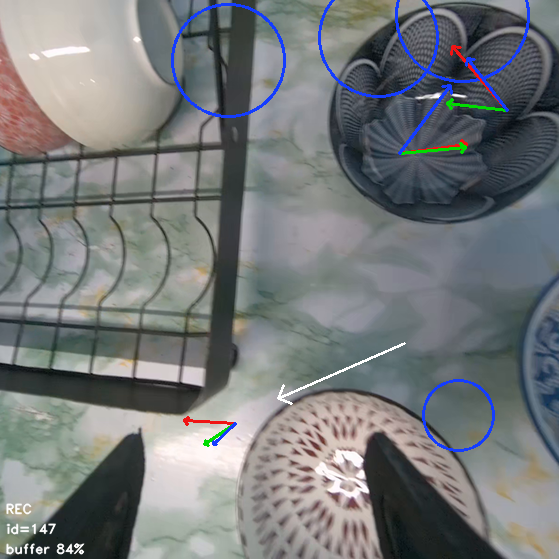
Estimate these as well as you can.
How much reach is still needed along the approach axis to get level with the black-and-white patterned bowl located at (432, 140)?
15.2 centimetres
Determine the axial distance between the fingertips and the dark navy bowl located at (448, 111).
15.5 centimetres
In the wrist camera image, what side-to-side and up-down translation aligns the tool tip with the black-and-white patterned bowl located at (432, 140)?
Right by 11.6 centimetres and up by 7.0 centimetres
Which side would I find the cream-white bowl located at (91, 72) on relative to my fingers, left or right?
Left
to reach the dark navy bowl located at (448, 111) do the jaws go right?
Yep
